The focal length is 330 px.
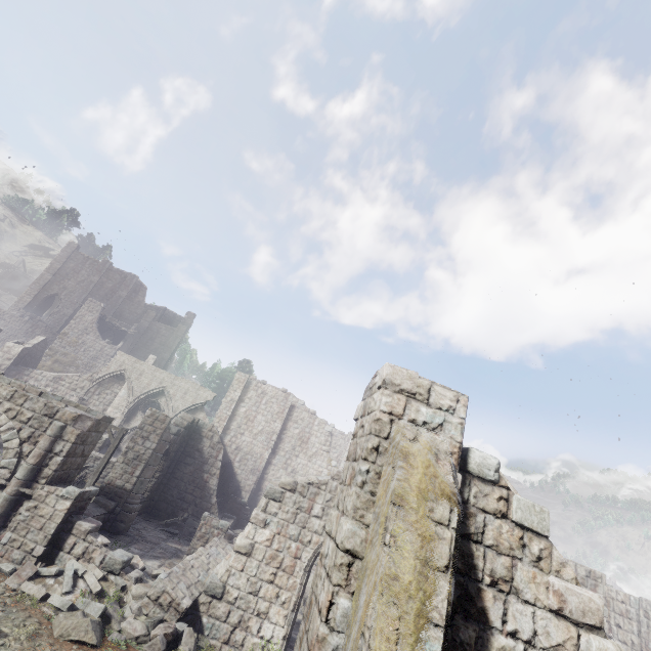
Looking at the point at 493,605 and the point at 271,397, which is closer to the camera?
the point at 493,605

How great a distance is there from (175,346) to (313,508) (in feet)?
153

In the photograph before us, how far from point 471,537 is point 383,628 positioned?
2.07m

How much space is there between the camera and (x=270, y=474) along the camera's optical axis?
30.6 metres

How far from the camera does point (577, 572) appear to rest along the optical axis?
12290 mm

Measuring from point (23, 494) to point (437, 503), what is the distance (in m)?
14.7

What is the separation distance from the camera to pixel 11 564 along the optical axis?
34.0 ft

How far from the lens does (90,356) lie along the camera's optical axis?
39.2 meters

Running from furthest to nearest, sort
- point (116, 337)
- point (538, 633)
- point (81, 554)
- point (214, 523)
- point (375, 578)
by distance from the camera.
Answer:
point (116, 337), point (214, 523), point (81, 554), point (538, 633), point (375, 578)

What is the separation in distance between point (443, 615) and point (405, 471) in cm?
129

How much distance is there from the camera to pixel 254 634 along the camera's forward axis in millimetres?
10727

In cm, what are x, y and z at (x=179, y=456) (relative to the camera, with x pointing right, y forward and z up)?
(-942, 2118, -848)

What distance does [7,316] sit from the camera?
4145 centimetres

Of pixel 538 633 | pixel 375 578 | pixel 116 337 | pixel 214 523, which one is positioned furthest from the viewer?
pixel 116 337

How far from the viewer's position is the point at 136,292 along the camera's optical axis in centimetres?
5196

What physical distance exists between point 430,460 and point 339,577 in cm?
176

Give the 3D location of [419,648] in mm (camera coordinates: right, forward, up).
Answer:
(867, 3020, -2994)

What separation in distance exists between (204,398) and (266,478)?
974 cm

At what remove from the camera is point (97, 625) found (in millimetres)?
8971

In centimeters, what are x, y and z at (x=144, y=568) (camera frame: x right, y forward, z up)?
(-665, 1206, -897)

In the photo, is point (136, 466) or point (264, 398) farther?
point (264, 398)

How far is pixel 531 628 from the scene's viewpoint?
13.5 ft
